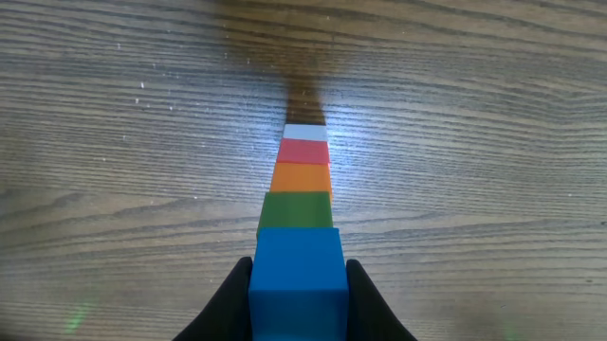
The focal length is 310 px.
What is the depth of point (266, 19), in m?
0.165
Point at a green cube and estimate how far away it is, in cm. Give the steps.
Location: (294, 208)
Edges: (262, 213), (330, 207)
Span in pixels = √((330 − 262)² + (213 − 207)²) = 68 px
Real span ≈ 2.6 cm
Depth = focal length × real span ÷ span in pixels = 310 × 2.6 ÷ 68 = 11.9 cm
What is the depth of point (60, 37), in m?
0.170
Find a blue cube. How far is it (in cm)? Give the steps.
Location: (298, 288)
Edges: (249, 284), (347, 284)
Span in pixels = 347 − 249 = 98 px
Real span ≈ 2.5 cm
Depth = focal length × real span ÷ span in pixels = 310 × 2.5 ÷ 98 = 7.9 cm
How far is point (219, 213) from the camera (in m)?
0.224
